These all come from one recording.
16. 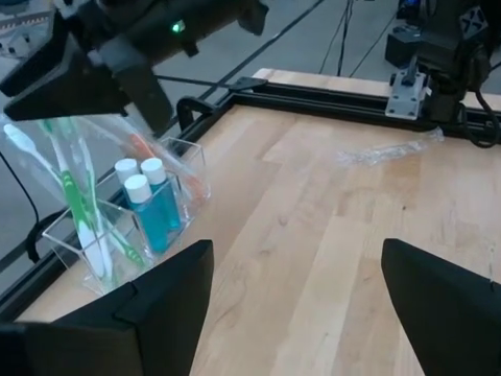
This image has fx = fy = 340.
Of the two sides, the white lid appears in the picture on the left.
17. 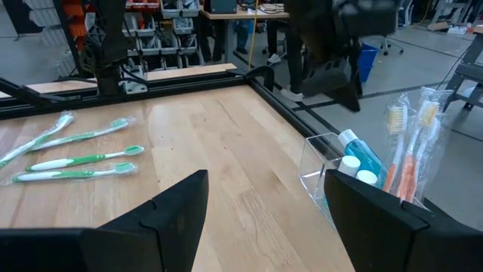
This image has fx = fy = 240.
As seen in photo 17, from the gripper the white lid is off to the right.
